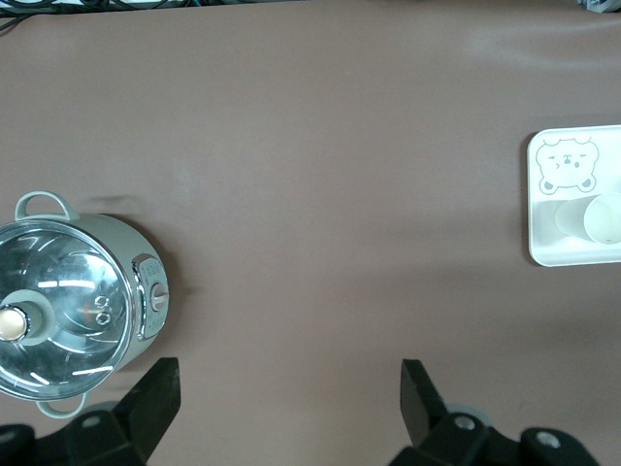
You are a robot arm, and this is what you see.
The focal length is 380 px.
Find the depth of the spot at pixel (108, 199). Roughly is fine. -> About 613 mm
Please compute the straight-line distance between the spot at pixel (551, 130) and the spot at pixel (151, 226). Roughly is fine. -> About 667 mm
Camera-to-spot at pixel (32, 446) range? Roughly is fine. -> About 103 mm
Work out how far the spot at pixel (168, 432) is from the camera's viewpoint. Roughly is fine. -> About 643 mm
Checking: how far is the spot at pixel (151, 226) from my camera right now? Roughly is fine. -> About 616 mm
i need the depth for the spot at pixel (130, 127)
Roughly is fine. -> About 604 mm
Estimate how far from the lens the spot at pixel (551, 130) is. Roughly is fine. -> About 600 mm
